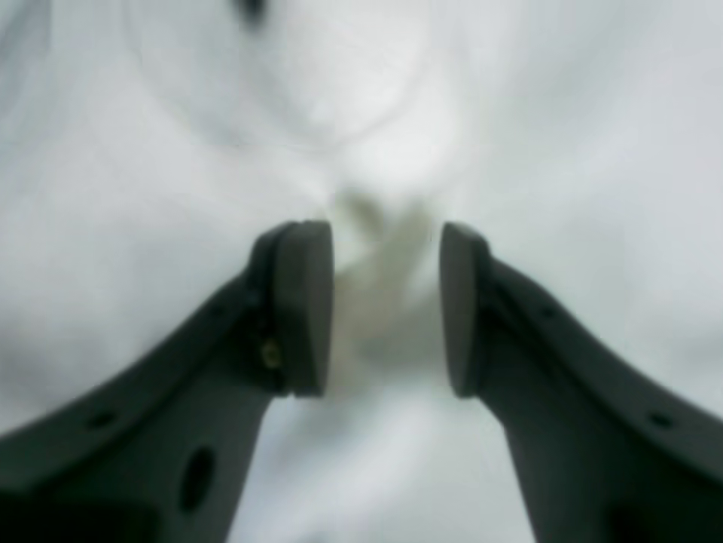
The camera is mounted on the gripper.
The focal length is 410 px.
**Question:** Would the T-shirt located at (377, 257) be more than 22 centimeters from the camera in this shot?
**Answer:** no

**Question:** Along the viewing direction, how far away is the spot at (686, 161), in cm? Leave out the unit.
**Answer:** 13.2

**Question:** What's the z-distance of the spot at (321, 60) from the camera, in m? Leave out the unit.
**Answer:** 0.161

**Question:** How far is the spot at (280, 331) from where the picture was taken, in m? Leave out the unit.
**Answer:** 0.089

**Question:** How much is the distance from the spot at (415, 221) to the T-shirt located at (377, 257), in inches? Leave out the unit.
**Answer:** 0.7

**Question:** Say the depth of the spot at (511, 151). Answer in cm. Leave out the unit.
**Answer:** 14.5

